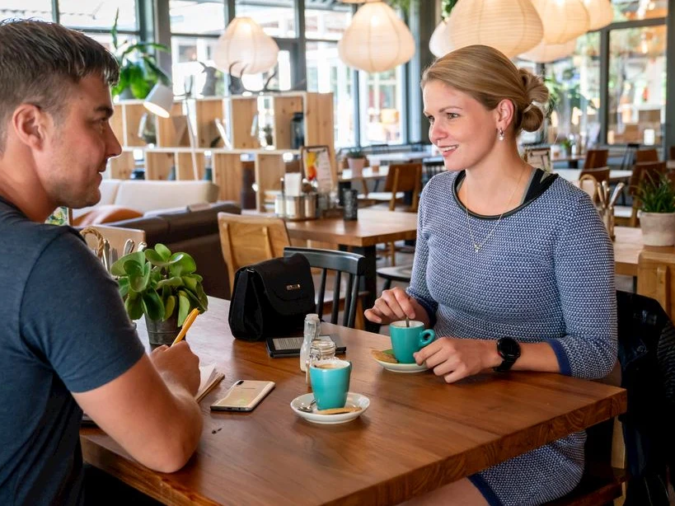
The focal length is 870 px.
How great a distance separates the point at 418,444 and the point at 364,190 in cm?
739

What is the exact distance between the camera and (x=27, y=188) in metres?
1.23

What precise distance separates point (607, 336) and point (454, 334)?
40 centimetres

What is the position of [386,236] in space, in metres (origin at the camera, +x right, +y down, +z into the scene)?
(0.22, -0.08, 3.98)

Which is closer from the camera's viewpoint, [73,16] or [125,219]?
[125,219]

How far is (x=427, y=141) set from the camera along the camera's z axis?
1310 cm

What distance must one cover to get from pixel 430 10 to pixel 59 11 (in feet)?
18.1

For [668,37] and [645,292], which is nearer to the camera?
[645,292]

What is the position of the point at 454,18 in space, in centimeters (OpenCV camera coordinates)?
(64, -129, 480)

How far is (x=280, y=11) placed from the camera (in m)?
11.6

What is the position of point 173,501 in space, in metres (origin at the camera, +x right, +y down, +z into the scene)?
(-0.23, 0.35, 1.22)

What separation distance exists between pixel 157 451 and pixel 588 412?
2.46ft

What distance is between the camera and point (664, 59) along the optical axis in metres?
11.6

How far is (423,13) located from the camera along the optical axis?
1275 cm

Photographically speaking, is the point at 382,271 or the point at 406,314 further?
the point at 382,271

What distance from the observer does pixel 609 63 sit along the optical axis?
12.0m

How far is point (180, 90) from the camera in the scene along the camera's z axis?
10.4 metres

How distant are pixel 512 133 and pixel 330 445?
3.32 feet

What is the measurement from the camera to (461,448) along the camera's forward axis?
4.33ft

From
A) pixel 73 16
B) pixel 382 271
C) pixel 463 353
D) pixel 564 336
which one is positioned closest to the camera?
pixel 463 353

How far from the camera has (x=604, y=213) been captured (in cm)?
363

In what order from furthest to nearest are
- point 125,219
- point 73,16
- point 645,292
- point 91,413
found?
point 73,16 → point 125,219 → point 645,292 → point 91,413

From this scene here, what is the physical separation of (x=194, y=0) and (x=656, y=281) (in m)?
9.00
